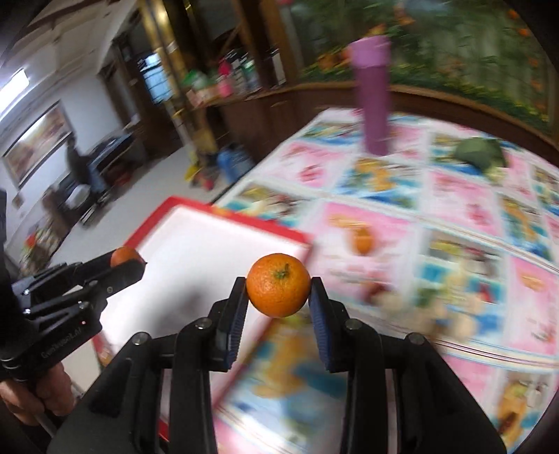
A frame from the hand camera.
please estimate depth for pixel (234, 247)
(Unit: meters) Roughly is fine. 0.27 meters
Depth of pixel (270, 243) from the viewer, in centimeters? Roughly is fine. 27 centimeters
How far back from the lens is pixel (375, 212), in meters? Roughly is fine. 0.27 meters
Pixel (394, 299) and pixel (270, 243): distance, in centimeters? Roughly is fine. 16 centimeters
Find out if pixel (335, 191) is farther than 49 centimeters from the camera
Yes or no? No
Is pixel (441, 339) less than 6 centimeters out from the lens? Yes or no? No
